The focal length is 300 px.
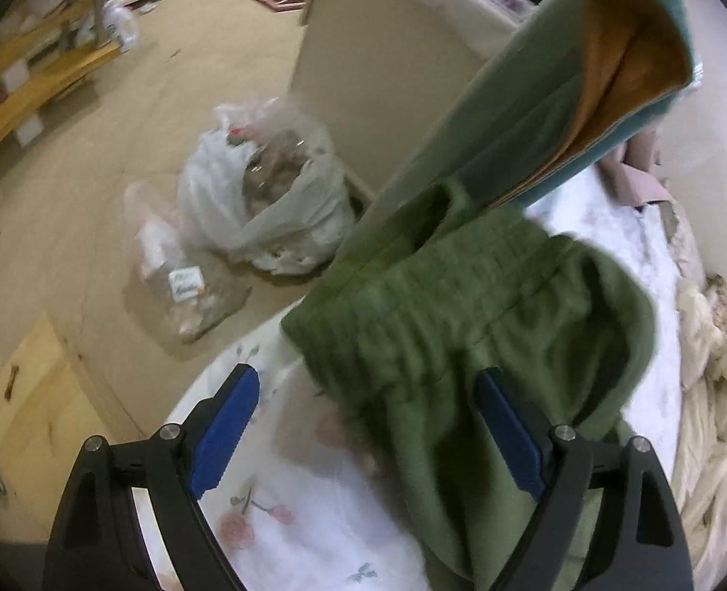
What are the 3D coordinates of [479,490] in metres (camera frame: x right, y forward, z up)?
(0.048, 0.101, -0.082)

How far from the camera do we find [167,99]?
63.0 centimetres

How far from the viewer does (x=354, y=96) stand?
404 mm

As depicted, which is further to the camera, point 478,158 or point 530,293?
point 478,158

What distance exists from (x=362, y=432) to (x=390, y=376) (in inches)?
1.20

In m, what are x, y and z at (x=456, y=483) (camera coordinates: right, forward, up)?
(0.040, 0.109, -0.082)

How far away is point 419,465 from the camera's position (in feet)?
0.346

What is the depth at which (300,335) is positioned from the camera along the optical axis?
0.110 m

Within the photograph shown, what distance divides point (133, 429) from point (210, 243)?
0.400 meters

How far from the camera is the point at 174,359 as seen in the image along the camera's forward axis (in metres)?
0.495

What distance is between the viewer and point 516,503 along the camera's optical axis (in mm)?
100

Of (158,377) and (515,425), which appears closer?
(515,425)

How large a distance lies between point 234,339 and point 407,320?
51.1cm

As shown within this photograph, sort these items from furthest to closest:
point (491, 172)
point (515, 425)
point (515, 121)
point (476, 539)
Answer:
1. point (491, 172)
2. point (515, 121)
3. point (476, 539)
4. point (515, 425)

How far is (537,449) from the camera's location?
0.061m

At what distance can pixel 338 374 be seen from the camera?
0.110m

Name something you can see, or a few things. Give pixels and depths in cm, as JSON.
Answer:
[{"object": "floral white bedsheet", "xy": [291, 513], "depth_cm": 10.3}]

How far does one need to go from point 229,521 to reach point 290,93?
0.690m
